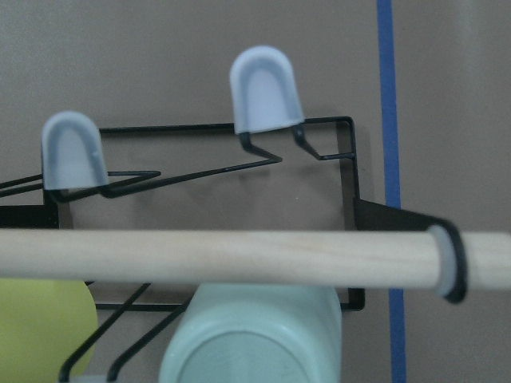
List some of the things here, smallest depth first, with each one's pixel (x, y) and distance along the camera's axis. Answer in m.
mint green cup: [227, 333], 0.118 m
yellow cup: [42, 322], 0.165 m

